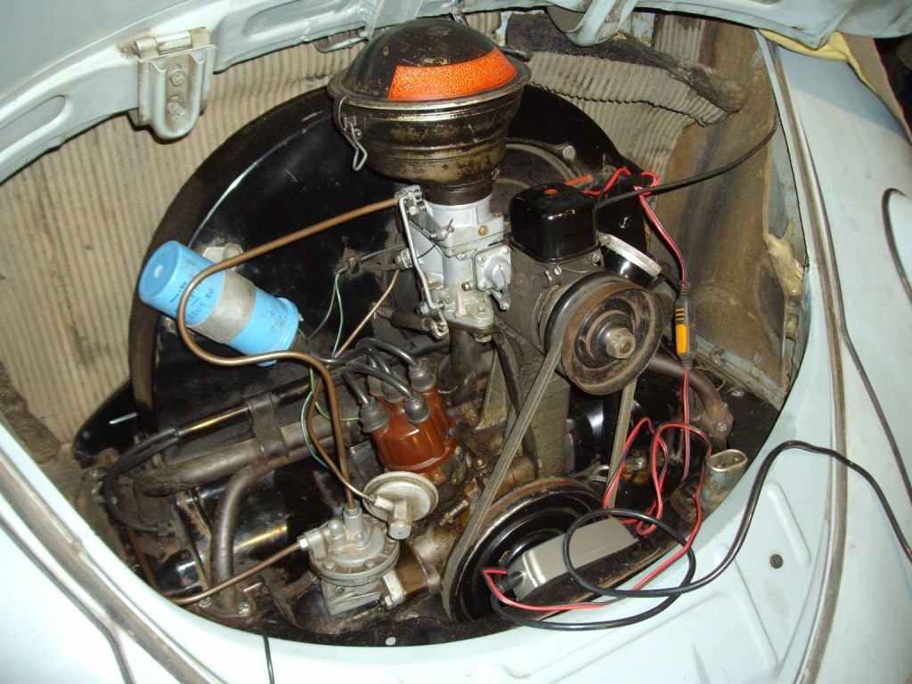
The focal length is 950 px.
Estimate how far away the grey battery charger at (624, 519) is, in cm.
88.5
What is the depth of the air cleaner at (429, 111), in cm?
72.7
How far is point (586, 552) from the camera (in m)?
0.894
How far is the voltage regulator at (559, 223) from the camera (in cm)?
86.9
